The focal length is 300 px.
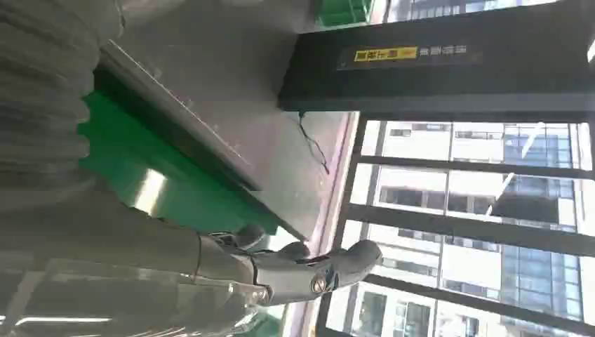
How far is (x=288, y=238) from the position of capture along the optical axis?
2.358 ft

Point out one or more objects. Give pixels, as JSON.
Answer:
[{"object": "post", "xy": [449, 63]}]

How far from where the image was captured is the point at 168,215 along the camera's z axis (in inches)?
16.76

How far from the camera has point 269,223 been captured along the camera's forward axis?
0.645 m

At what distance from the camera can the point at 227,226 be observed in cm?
54.5
